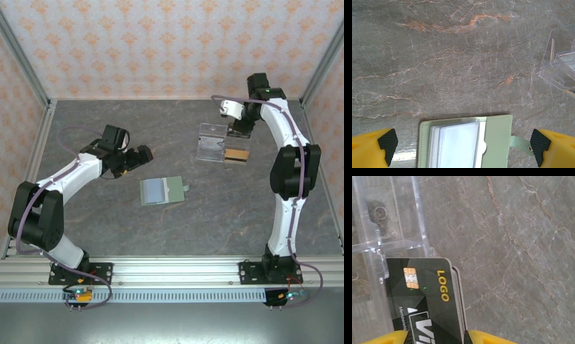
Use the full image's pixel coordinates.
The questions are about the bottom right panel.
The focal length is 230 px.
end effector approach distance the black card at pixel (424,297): 1.1 inches
